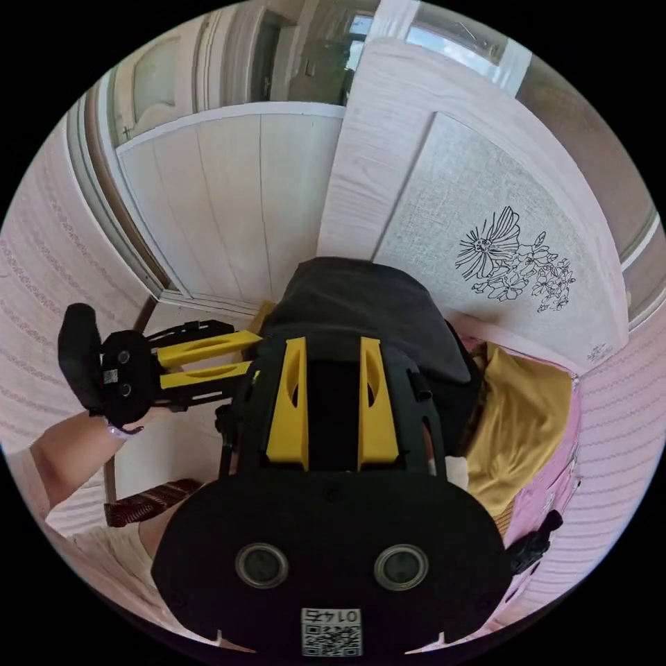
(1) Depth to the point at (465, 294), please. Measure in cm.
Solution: ~32.5 centimeters
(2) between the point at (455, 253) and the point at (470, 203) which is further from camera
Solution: The point at (455, 253)
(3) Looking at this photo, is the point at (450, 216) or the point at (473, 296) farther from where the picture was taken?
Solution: The point at (473, 296)
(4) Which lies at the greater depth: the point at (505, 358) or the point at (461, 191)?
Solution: The point at (505, 358)
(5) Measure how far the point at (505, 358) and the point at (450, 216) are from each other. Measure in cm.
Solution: ~23.4 centimeters
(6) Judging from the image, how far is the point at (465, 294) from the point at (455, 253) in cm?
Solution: ~10.4 centimeters
